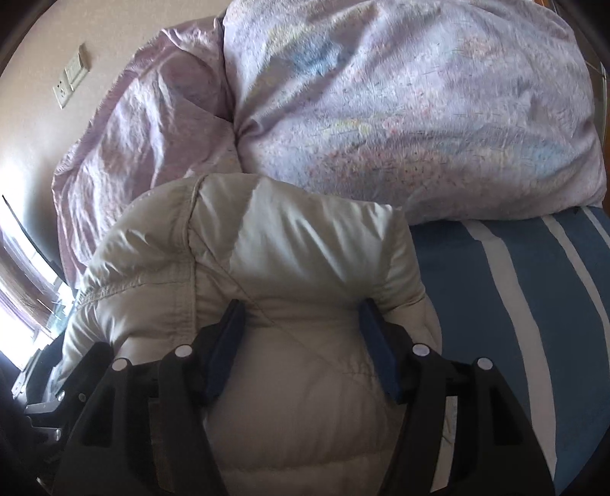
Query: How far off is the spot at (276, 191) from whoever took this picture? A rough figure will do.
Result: 121mm or so.
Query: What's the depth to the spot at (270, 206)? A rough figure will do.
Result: Somewhere near 117mm.
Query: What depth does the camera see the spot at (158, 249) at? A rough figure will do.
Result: The camera is 112mm from the spot at (158, 249).
